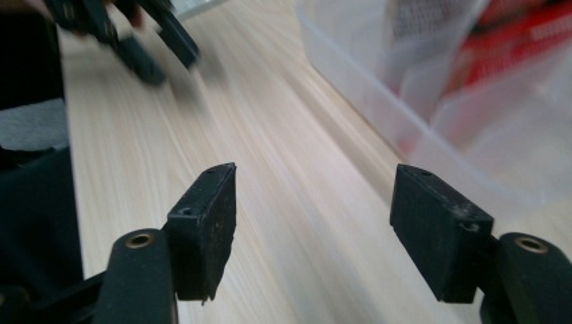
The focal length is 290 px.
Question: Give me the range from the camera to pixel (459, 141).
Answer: 19.9 centimeters

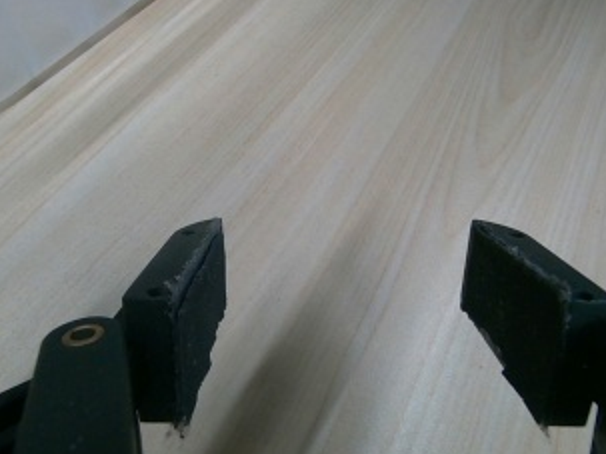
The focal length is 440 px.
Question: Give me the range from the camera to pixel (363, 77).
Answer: 18.7 centimeters

